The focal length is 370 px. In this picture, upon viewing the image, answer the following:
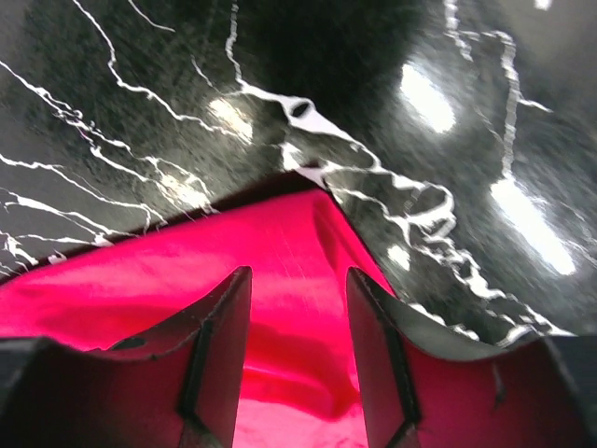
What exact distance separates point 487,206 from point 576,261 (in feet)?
0.188

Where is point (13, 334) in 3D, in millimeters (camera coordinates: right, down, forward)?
(-153, 56, 191)

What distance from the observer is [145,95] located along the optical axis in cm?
12.3

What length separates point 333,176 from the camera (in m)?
0.140

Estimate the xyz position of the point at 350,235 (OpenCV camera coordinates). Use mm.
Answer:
(21, 3, 158)

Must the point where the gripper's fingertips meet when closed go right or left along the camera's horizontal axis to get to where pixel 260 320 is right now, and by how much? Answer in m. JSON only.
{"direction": "left", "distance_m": 0.020}

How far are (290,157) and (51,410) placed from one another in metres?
0.110

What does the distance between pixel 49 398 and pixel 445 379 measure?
0.152 ft

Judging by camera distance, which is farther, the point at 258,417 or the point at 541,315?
the point at 258,417

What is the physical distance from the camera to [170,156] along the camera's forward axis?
13.8cm

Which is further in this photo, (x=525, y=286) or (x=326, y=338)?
(x=326, y=338)

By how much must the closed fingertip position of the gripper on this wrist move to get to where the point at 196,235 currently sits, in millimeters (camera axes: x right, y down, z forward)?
(-45, -16, 11)

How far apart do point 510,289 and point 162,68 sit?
0.179 metres

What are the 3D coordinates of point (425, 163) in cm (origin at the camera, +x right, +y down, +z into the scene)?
(4.5, -2.4, 13.4)

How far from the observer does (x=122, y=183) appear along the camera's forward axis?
0.148 metres

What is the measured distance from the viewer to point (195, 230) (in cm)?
16.0

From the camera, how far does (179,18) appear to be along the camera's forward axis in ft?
0.348

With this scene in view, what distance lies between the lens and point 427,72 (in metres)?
0.112

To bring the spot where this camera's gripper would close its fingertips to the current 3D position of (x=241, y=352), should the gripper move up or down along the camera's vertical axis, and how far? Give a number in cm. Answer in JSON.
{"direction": "down", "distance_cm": 2.2}

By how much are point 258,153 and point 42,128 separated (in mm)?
81

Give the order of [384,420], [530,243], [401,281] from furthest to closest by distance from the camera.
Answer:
[401,281]
[530,243]
[384,420]

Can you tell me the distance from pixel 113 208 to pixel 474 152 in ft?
0.484

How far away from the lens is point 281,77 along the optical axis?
0.116 metres

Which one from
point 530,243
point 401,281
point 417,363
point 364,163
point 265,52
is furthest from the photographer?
point 401,281

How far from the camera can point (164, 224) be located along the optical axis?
0.162 m

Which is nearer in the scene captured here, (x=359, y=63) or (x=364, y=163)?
(x=359, y=63)

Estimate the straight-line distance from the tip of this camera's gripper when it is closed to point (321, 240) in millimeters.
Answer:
17
